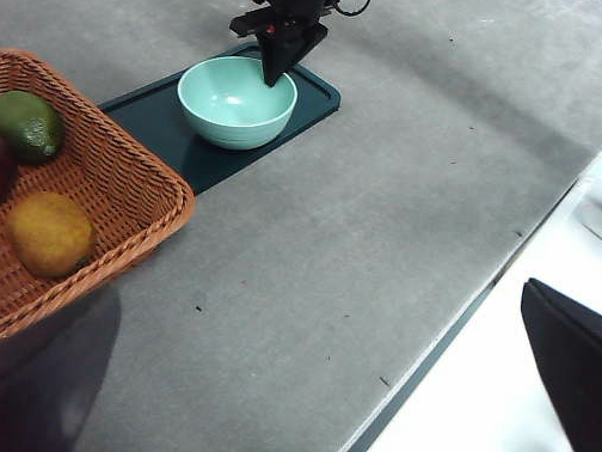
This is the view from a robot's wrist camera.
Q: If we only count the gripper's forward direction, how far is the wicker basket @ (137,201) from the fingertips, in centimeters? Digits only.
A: 33.0
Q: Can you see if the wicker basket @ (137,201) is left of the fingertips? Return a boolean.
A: True
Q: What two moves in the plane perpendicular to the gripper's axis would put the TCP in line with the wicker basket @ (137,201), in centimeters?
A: 16.4 left, then 12.5 down
